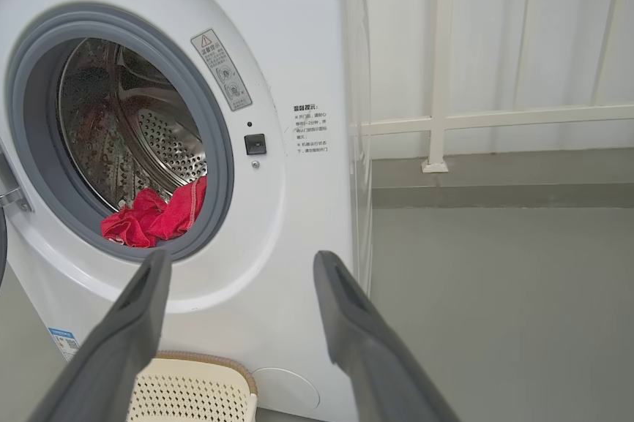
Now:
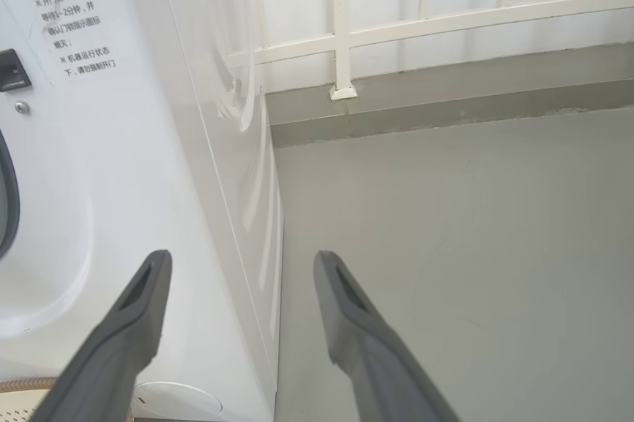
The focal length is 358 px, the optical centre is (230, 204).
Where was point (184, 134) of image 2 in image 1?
[352, 190]
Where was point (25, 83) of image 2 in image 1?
[263, 152]
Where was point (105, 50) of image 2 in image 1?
[324, 142]
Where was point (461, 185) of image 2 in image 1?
[547, 263]
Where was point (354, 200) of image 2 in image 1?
[440, 263]
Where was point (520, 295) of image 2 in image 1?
[595, 366]
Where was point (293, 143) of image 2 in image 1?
[384, 206]
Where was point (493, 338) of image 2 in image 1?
[566, 397]
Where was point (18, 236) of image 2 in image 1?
[213, 241]
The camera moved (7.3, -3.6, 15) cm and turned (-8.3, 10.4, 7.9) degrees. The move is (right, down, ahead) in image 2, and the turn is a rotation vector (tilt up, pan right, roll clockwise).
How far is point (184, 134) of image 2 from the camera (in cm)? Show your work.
In image 1: (352, 190)
Lens distortion: small
Without the rotation = (352, 190) rotated by (8.3, -10.4, -7.9) degrees = (278, 127)
Parallax in x = 278 − 184 = 94 px
Pixels from centre = 278 − 230 = 48 px
Depth = (focal length × move right − pixels from centre × move ahead) ÷ parallax = (358 × 7.3 − 48 × 15) ÷ 94 = (2613.4 − 720) ÷ 94 = 1893.4 ÷ 94 = 20.1 cm
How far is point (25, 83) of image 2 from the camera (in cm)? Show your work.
In image 1: (263, 152)
Lens distortion: small
Without the rotation = (263, 152) rotated by (8.3, -10.4, -7.9) degrees = (187, 98)
Parallax in x = 187 − 25 = 162 px
Pixels from centre = 187 − 230 = -43 px
Depth = (focal length × move right − pixels from centre × move ahead) ÷ parallax = (358 × 7.3 − (-43) × 15) ÷ 162 = (2613.4 − (-645)) ÷ 162 = 3258.4 ÷ 162 = 20.1 cm
